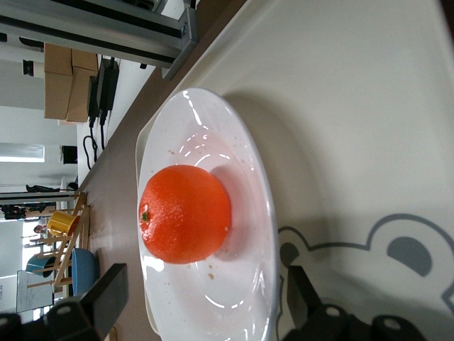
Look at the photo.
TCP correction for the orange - Left by 1.7 cm, up by 3.0 cm
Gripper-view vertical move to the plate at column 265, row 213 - Up
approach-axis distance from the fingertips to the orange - 2.0 cm
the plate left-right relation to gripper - Right
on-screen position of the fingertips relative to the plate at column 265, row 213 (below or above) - Below
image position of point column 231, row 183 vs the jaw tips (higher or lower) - Higher
